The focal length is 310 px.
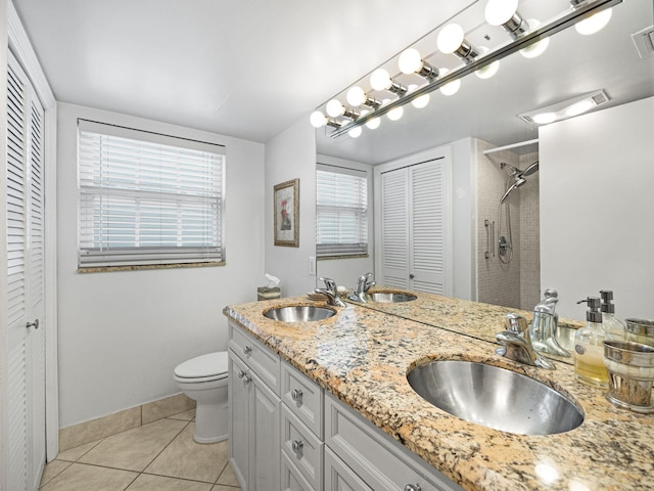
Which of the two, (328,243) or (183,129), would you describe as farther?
(183,129)

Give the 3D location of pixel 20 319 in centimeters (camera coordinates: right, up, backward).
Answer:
(-141, -34, -141)

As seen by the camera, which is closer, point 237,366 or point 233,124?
point 237,366

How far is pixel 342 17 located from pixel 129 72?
1221 mm

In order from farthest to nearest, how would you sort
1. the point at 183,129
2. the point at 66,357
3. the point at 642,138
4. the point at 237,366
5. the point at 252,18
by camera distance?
the point at 183,129 → the point at 66,357 → the point at 237,366 → the point at 252,18 → the point at 642,138

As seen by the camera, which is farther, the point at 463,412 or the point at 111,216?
the point at 111,216

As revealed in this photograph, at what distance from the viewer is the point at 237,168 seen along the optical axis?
8.99ft

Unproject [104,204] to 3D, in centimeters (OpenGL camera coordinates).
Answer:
(-160, 30, -219)

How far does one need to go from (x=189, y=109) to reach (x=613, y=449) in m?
2.57

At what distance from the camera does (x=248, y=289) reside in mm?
2805

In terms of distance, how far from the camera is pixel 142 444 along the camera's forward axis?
205cm

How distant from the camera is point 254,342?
1.42 meters

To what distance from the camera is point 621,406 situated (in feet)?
2.29

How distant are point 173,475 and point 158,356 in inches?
33.8

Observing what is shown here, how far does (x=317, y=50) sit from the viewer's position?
1502mm

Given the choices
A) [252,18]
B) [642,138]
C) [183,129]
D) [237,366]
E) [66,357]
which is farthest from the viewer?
[183,129]

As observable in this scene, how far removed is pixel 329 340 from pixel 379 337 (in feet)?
0.66

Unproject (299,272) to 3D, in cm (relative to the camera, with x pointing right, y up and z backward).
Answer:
(-21, -21, -235)

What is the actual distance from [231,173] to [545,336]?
8.19 ft

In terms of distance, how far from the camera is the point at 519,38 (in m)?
1.12

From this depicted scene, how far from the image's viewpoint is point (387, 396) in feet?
2.46

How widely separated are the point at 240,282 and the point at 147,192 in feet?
3.41

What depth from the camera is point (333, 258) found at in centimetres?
201
